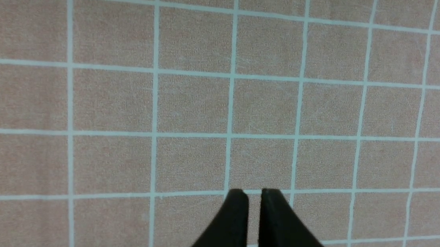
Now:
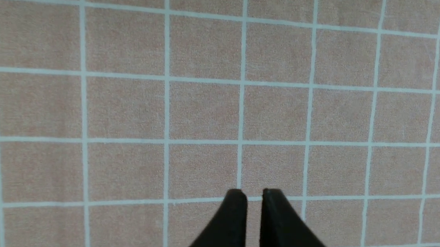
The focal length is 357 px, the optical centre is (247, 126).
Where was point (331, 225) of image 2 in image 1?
[320, 218]
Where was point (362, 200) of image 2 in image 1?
[349, 194]
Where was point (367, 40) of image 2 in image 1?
[358, 35]
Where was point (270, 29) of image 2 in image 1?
[261, 21]
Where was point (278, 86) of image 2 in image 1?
[268, 80]
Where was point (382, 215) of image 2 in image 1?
[370, 208]
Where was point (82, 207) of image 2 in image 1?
[66, 200]
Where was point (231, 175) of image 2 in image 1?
[219, 169]
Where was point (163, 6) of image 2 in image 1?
out of view
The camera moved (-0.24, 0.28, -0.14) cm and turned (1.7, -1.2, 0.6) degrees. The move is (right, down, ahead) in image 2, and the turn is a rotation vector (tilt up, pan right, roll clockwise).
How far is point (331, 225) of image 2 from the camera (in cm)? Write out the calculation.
Same point in image 1: (320, 218)
Lens distortion: small
Corrected for the turn = (320, 218) rotated by (-1.7, 1.2, -0.6) degrees = (329, 229)
Parallax in y = 229 − 225 = 4 px, too small to triangulate
Estimated depth ≈ 27.1 cm
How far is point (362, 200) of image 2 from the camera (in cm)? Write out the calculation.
Same point in image 1: (349, 194)
Lens distortion: small
Corrected for the turn = (349, 194) rotated by (-1.7, 1.2, -0.6) degrees = (359, 204)
Parallax in y = 204 − 200 = 4 px, too small to triangulate
Estimated depth ≈ 27.5 cm
